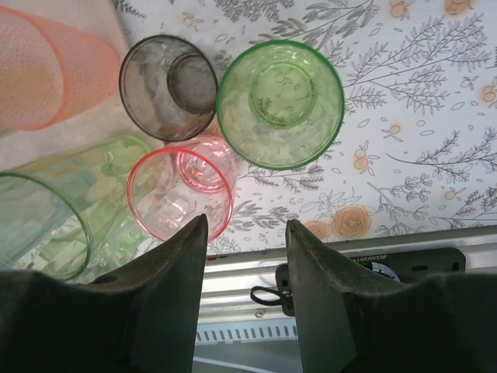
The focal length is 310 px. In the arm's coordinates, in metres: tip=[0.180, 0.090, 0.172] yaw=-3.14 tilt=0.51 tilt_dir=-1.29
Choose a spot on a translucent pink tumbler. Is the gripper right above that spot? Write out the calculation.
Translucent pink tumbler: pixel (185, 180)
Where the gripper would land: (263, 173)
Gap right in the picture ~ -0.093 m
Gap up in the picture ~ -0.044 m
Picture right, in the arm's axes = (cos(yaw), sin(yaw)) = (cos(-3.14), sin(-3.14)) = (-1.000, -0.002)
Picture up, in the arm's axes = (-sin(yaw), cos(yaw)) = (0.002, -1.000)
Move = gap right * picture right + gap up * picture up = -0.093 * (-1.000, -0.002) + (-0.044) * (0.002, -1.000) = (0.093, 0.044) m
Goal = tip + move = (0.180, 0.090) + (0.093, 0.044) = (0.273, 0.134) m
Length of the move = sqrt(0.093**2 + 0.044**2) = 0.103 m
Lined up (within 0.02 m)? 0.103 >= 0.02, so no
